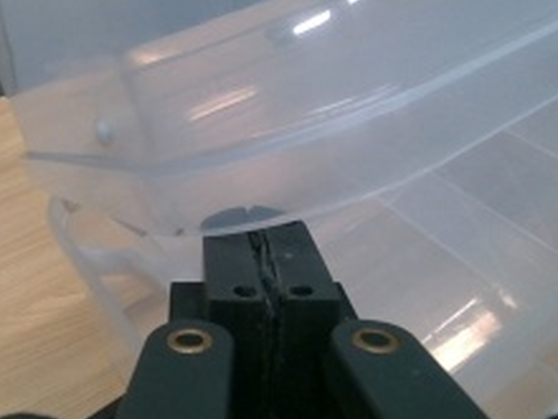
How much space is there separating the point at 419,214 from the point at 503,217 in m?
0.048

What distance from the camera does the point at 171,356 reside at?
0.225ft

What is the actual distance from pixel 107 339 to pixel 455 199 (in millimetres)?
225

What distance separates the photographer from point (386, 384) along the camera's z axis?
6.7cm

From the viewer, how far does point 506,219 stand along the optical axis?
351mm

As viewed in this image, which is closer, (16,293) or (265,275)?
(265,275)

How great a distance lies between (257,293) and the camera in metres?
0.082

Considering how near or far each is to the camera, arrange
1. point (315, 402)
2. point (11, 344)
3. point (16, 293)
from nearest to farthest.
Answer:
1. point (315, 402)
2. point (11, 344)
3. point (16, 293)

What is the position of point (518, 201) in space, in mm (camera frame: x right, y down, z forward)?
(144, -4, 362)

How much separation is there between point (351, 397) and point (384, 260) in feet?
0.848

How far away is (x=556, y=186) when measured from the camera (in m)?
0.376

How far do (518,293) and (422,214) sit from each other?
68 millimetres

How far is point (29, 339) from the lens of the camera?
11.23 inches

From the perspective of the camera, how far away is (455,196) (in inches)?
14.23

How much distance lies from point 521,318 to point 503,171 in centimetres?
11.6

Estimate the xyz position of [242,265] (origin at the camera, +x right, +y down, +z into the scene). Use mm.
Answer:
(-6, 9, 91)

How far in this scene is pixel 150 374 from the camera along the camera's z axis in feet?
0.211

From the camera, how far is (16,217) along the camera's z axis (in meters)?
0.353

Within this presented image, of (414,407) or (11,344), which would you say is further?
(11,344)

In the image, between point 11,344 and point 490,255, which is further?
point 490,255

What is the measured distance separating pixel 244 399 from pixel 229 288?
0.055 ft

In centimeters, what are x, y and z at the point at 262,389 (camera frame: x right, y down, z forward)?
(-0.3, 2.7, 8.3)

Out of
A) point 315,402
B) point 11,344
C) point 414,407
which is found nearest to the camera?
point 414,407
